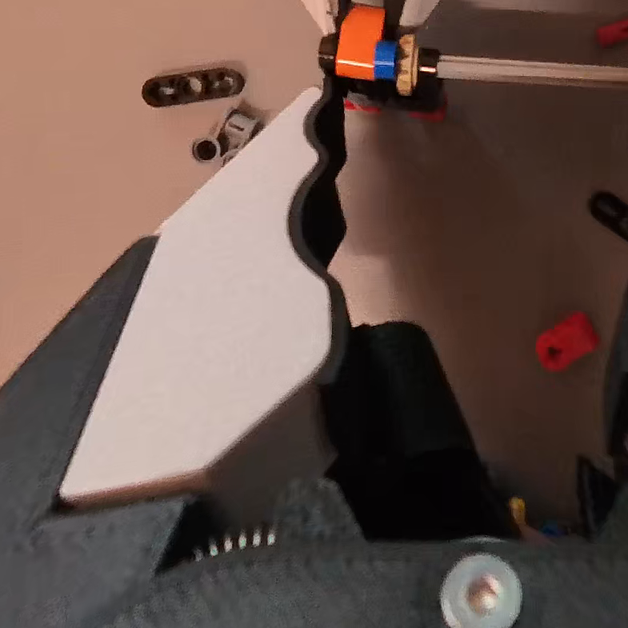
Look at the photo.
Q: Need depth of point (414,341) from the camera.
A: 0.100 m
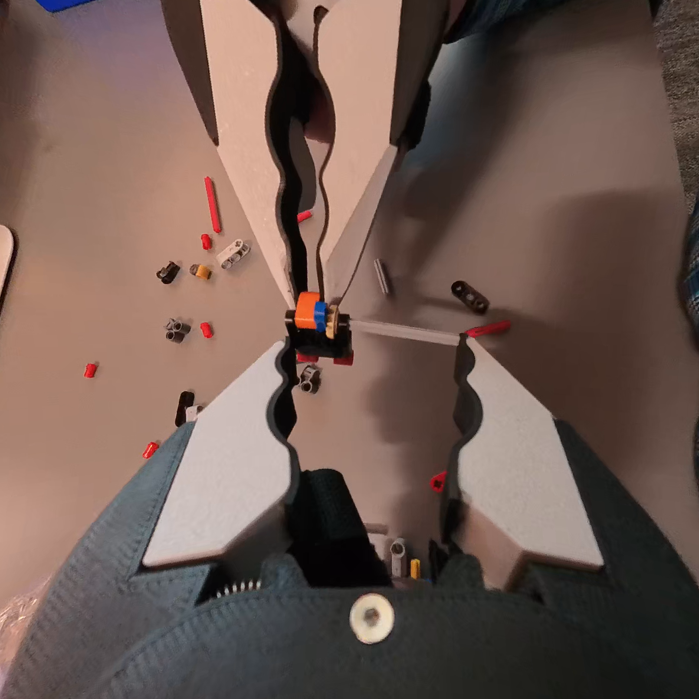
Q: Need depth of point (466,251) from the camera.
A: 0.200 m
